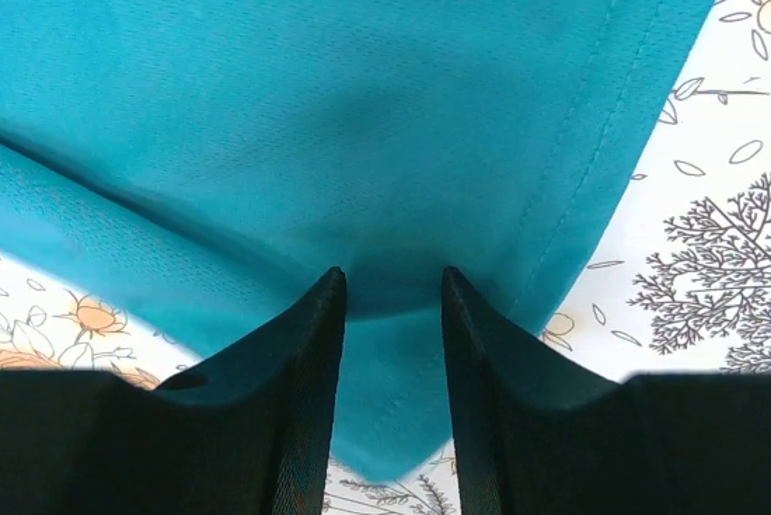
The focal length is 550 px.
How far is the teal shirt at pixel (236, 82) displaced sideways from the gripper fingers (cm)? 3.7 cm to the left.
how far forward along the approach axis is the teal shirt relative to the finger tips
(Unit: cm) 2.6 cm.
